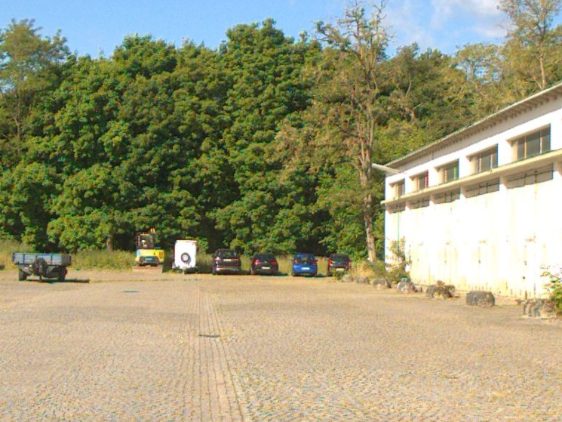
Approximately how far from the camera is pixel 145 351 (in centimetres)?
1933

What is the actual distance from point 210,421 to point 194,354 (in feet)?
25.5

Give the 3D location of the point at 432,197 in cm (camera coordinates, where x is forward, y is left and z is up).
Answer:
(5158, -636, 55)

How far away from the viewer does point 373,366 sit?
53.6 ft

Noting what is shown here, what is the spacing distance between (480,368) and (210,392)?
12.7 ft

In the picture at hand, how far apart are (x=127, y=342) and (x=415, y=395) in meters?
8.89

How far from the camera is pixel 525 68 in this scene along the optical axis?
69.1 metres

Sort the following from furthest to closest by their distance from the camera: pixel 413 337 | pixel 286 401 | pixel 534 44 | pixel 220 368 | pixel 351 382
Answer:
1. pixel 534 44
2. pixel 413 337
3. pixel 220 368
4. pixel 351 382
5. pixel 286 401

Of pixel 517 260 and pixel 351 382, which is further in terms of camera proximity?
pixel 517 260

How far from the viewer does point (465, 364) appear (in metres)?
16.4

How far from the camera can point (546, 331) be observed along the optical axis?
22.8 meters

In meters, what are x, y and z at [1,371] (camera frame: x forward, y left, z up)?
(15.48, 3.60, -1.96)

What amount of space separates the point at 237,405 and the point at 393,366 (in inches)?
166

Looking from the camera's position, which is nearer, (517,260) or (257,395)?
(257,395)

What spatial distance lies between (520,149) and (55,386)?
27.2 meters

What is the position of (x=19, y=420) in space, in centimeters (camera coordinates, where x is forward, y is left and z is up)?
(1083, 236, -180)

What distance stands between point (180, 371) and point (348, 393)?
3492 millimetres

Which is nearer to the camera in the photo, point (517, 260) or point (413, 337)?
point (413, 337)

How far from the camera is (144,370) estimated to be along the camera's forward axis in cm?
1598

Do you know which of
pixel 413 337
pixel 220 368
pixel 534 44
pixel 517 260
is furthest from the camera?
pixel 534 44

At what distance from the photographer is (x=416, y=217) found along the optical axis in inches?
2198

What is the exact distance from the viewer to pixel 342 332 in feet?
77.5

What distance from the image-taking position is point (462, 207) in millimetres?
45579
